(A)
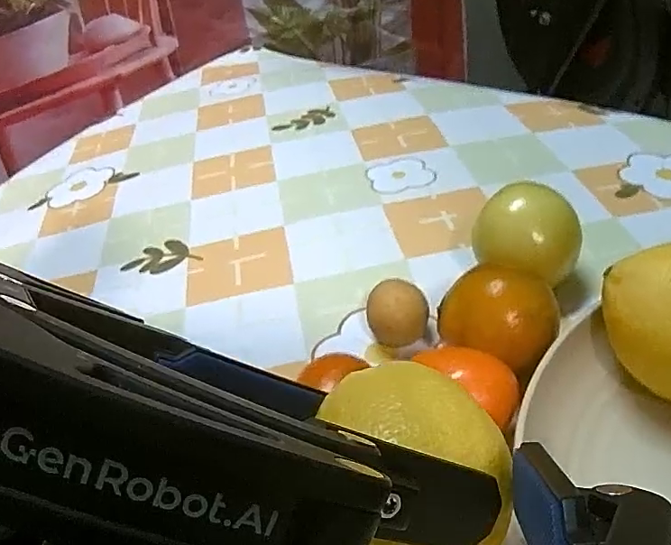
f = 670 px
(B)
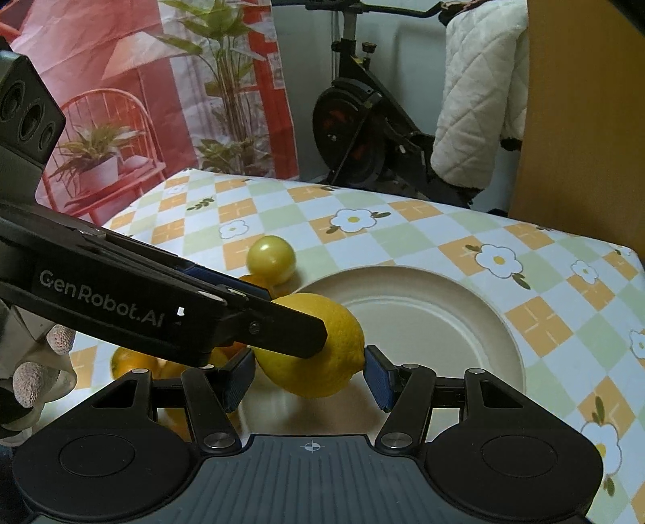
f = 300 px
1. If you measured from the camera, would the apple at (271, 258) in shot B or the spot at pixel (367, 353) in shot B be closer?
Looking at the apple at (271, 258) in shot B and the spot at pixel (367, 353) in shot B, what sits nearer the lens is the spot at pixel (367, 353) in shot B.
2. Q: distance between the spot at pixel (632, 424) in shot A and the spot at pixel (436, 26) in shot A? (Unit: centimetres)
distance from the spot at pixel (632, 424) in shot A to the spot at pixel (436, 26) in shot A is roughly 101.0 centimetres
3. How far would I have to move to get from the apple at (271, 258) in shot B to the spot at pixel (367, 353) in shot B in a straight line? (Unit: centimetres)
The apple at (271, 258) in shot B and the spot at pixel (367, 353) in shot B are 15.5 centimetres apart.
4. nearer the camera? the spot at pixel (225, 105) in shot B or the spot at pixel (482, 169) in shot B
Comparing the spot at pixel (225, 105) in shot B with the spot at pixel (482, 169) in shot B, the nearer to the camera is the spot at pixel (482, 169) in shot B.
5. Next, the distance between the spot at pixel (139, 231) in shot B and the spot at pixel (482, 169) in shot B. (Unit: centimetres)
The actual distance between the spot at pixel (139, 231) in shot B and the spot at pixel (482, 169) in shot B is close to 72.0 centimetres.
